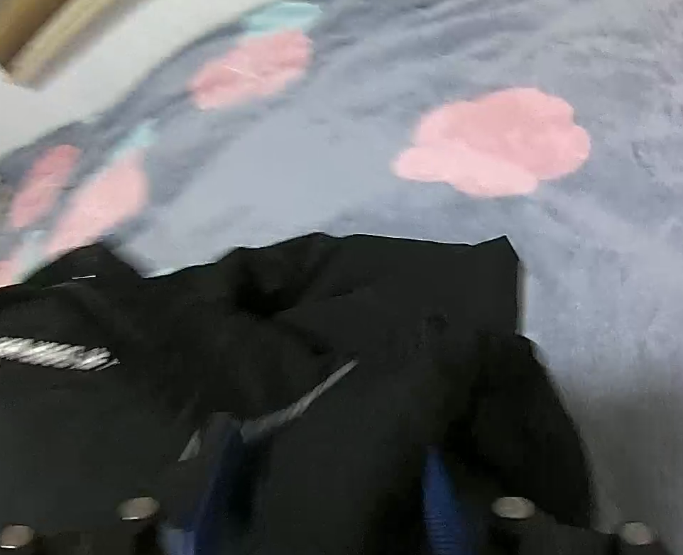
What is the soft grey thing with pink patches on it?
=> A plush blanket or bedspread
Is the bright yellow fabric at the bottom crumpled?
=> The fabric at the bottom is crumpled, but it is black, not yellow.
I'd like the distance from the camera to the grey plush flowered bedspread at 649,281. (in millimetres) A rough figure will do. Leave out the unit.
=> 199
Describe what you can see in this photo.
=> A crumpled black garment or piece of fabric with some whitish markings lies on a soft grey blanket with pink and pale teal shapes. Parts of a gripper, with dark blue pieces and round metal fasteners, show along the bottom edge. A pale surface and a brownish object are in the top left corner.
